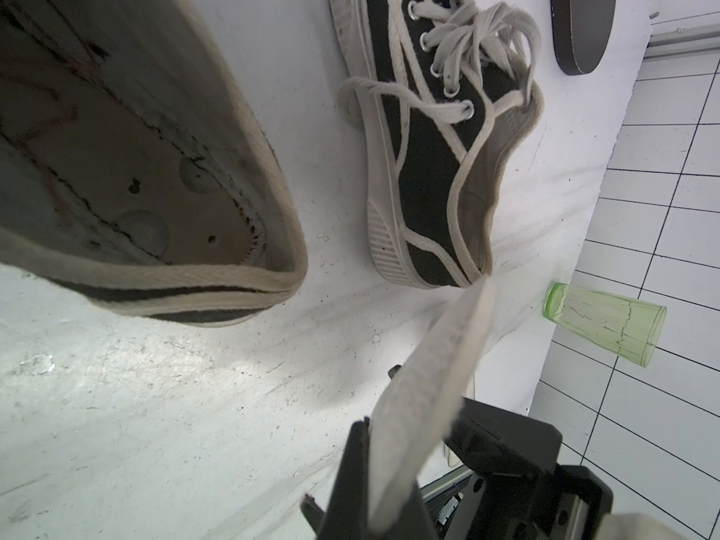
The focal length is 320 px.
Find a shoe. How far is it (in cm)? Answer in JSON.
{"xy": [439, 59], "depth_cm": 16.5}
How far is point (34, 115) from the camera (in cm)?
10.6
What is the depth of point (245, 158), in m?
0.107
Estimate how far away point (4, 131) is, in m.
0.101
